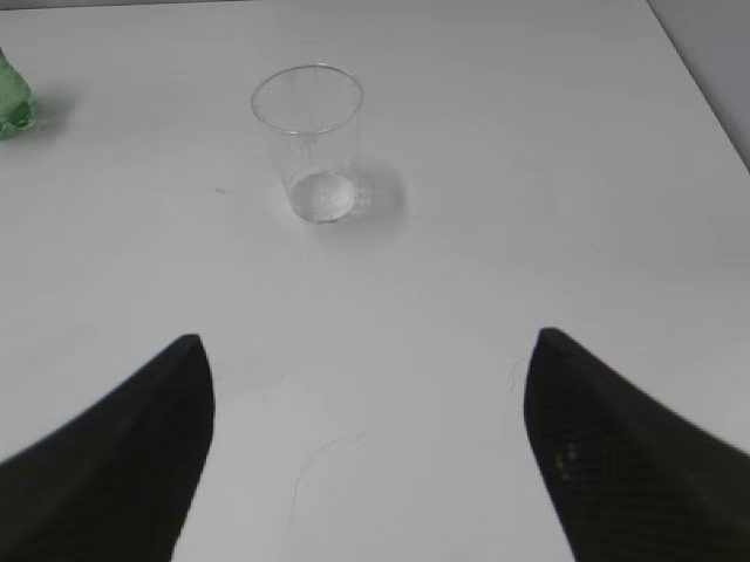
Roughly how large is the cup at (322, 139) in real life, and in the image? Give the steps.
Real size ~ 10.6 cm
Edges: (294, 66), (350, 209)
Size in pixels = sqrt((350 - 294)**2 + (209 - 66)**2) = 154 px
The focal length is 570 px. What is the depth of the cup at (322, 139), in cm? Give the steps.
Distance from the camera = focal length * real size / size in pixels = 570 * 10.6 / 154 = 39.2 cm
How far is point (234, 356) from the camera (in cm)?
35.8
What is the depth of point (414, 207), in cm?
42.5
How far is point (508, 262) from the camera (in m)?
0.390
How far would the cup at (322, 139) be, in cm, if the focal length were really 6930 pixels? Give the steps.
Distance from the camera = focal length * real size / size in pixels = 6930 * 10.6 / 154 = 477.0 cm
